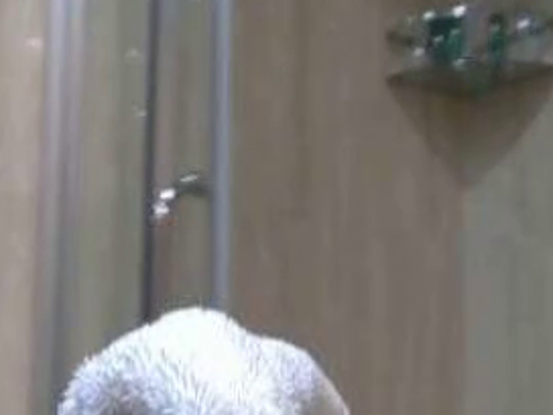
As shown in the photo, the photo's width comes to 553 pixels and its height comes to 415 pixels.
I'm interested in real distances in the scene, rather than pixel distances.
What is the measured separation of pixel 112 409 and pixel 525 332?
115.5 centimetres

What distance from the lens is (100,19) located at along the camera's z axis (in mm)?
968

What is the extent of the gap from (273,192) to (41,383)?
452 millimetres

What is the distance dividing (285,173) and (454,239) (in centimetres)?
38.2

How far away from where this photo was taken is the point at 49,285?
900mm

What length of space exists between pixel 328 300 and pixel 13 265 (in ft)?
1.776

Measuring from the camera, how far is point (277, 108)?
1.154 m

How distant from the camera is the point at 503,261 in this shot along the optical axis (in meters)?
1.271

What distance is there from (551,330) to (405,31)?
1.571ft

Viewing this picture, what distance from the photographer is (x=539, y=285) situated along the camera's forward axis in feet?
3.965

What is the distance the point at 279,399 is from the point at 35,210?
81.2 centimetres

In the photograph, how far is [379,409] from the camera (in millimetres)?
1217

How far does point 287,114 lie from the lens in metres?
1.164

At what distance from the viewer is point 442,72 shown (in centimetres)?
128.1

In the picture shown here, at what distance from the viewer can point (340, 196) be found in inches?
47.74

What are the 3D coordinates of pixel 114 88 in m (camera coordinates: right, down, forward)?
(-0.244, -0.135, 0.977)

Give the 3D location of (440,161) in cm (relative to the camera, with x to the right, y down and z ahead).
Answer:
(31.3, -6.7, 132.8)

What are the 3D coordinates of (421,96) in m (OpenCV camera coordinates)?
(0.277, -0.161, 1.319)
